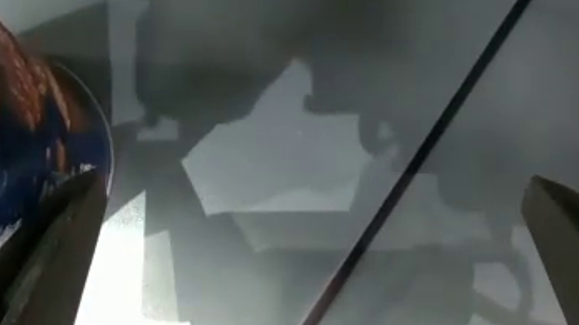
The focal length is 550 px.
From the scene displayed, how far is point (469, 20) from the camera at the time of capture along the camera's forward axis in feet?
0.634

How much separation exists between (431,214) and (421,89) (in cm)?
4.3

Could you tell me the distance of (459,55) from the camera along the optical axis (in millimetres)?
191

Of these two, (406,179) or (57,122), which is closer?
(57,122)

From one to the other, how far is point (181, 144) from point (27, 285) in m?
0.101

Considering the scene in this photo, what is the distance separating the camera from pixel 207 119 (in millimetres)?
182

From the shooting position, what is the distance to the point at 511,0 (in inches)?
7.69

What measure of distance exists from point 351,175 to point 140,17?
0.288 ft

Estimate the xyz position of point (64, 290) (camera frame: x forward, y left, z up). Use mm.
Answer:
(96, 41, -23)

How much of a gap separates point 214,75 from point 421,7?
0.075 meters

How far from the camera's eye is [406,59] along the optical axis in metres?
0.190

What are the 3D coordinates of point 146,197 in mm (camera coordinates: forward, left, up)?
(177, 47, -12)

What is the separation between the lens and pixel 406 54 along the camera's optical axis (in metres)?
0.190

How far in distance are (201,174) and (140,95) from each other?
0.107ft

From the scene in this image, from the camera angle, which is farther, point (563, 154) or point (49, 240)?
point (563, 154)

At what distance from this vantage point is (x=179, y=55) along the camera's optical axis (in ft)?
0.604

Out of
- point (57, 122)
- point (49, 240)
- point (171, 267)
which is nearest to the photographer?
point (49, 240)

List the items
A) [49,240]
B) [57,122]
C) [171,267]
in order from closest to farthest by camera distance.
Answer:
1. [49,240]
2. [57,122]
3. [171,267]

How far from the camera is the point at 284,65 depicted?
0.186 metres

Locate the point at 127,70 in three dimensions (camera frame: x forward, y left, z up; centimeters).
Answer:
(18.2, 5.4, 3.0)

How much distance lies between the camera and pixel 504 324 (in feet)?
0.589
